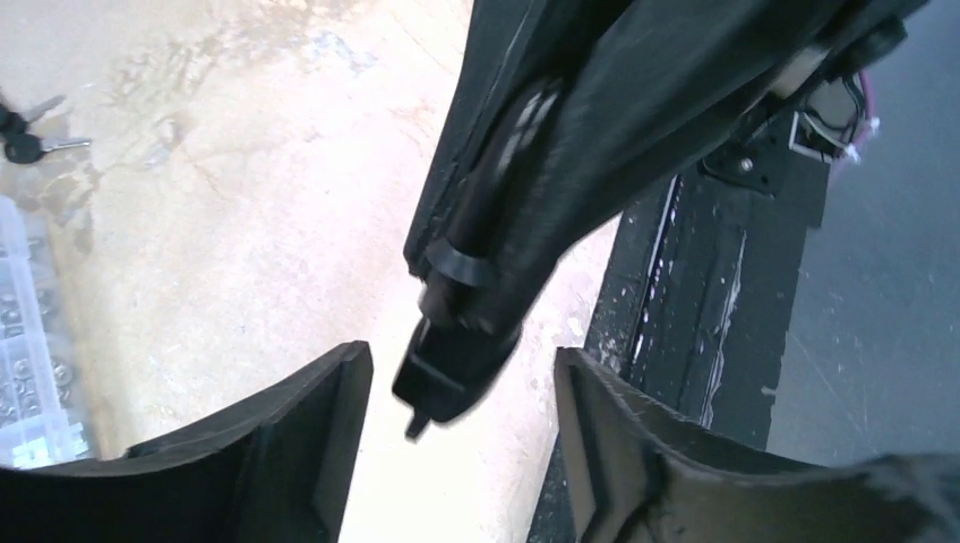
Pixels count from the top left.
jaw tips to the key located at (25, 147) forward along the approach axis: 23 cm
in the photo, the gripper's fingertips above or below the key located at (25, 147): below
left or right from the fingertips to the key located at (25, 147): left
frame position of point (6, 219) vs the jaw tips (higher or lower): higher
